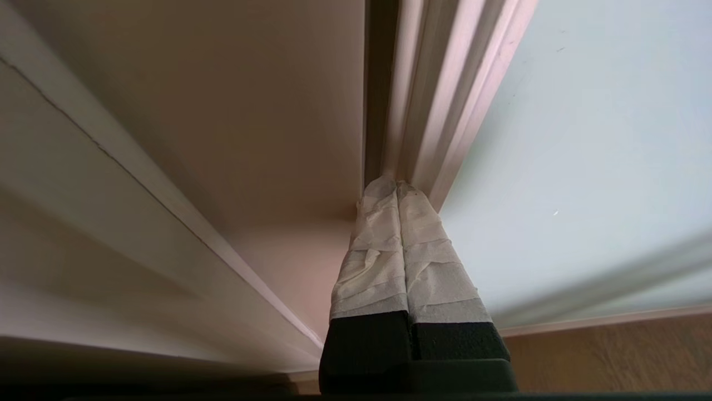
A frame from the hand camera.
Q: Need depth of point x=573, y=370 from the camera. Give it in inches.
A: Close to 30.0 inches.
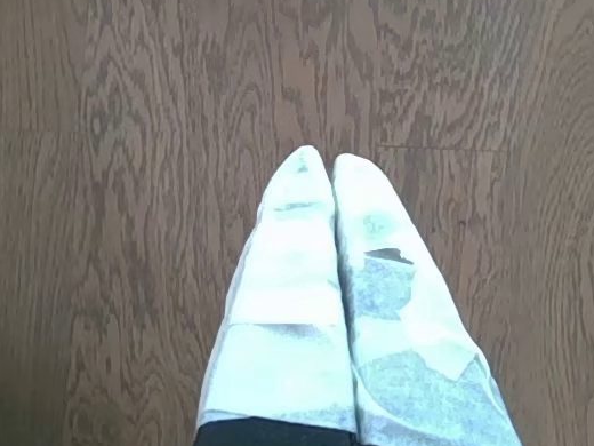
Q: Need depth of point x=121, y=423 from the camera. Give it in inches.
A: Close to 24.7 inches.
